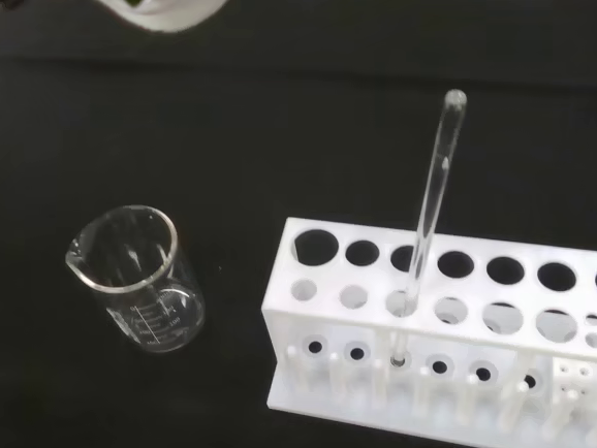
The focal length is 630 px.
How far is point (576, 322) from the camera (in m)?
0.352
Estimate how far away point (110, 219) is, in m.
0.430
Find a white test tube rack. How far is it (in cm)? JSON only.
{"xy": [489, 331], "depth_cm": 35.2}
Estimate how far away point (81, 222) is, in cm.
55.1
